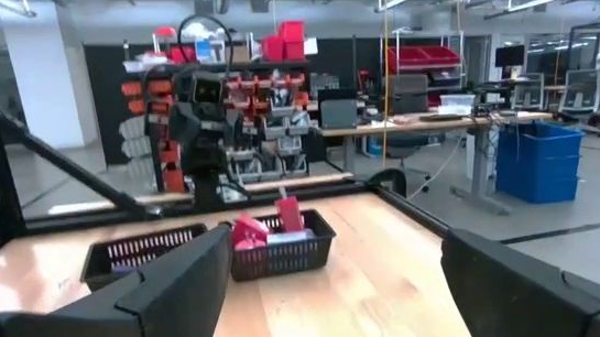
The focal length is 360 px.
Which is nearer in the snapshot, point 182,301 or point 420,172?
point 182,301

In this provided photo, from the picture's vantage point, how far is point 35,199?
10.407ft

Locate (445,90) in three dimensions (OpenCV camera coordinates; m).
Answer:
(1.484, -0.790, 3.633)

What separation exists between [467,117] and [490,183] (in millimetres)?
841

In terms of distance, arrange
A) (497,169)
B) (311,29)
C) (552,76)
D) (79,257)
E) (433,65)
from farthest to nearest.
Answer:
(552,76) > (311,29) > (433,65) > (497,169) > (79,257)

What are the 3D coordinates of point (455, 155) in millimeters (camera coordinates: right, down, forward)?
(1800, -144, 4106)

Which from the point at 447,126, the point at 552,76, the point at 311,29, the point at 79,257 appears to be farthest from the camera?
the point at 552,76

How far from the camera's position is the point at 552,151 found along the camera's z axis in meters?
2.710

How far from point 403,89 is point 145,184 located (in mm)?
2445

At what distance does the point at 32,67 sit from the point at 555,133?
224.25 inches

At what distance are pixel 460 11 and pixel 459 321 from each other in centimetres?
531.4

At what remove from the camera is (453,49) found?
15.896ft

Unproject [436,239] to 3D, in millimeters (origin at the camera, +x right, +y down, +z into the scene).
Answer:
(215, 112, 553)

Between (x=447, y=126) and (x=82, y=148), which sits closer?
(x=447, y=126)

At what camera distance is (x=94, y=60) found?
13.356 feet

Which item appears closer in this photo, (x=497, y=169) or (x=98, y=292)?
(x=98, y=292)

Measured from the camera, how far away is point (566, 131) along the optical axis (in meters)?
2.738

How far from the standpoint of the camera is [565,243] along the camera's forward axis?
86.36 inches

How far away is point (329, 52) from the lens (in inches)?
167.79

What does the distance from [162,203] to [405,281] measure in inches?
21.22

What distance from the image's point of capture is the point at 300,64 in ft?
7.241

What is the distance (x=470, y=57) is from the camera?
4975 millimetres

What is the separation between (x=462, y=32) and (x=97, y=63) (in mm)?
4650
